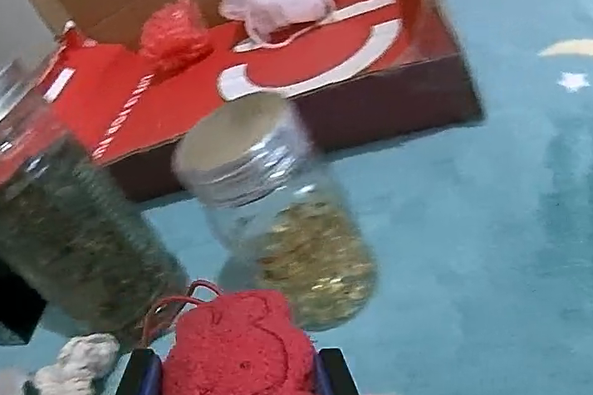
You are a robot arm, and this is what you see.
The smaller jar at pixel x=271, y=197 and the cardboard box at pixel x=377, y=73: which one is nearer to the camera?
smaller jar
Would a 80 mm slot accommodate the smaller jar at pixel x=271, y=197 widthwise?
yes
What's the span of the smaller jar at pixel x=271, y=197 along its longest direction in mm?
86
